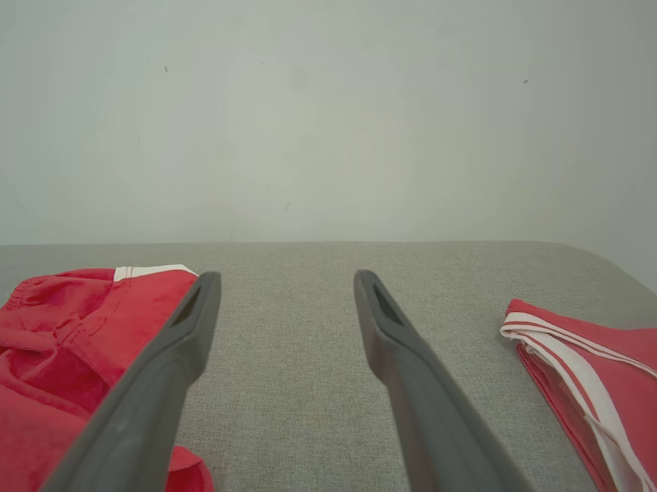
Operator: how about the point at (380, 351), is it farther than 35mm from the camera
Answer yes or no.
Robot: Yes
Operator: Could you estimate how much farther the point at (473, 281) is from the camera than the point at (558, 456)?
Robot: 167mm
Operator: Report the point-to-point distance between the point at (560, 367) and the point at (473, 281).
Robot: 147mm
